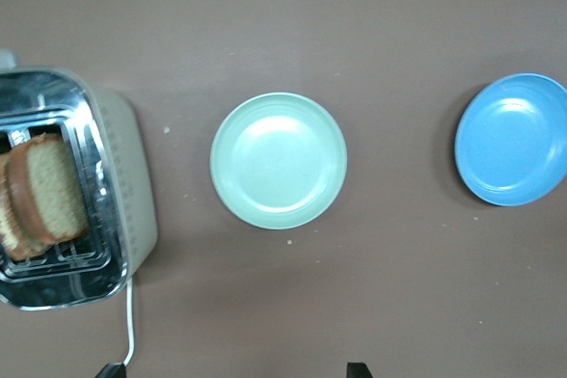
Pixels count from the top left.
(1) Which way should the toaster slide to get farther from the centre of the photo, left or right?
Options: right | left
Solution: left
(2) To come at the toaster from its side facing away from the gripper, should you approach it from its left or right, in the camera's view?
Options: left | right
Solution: left
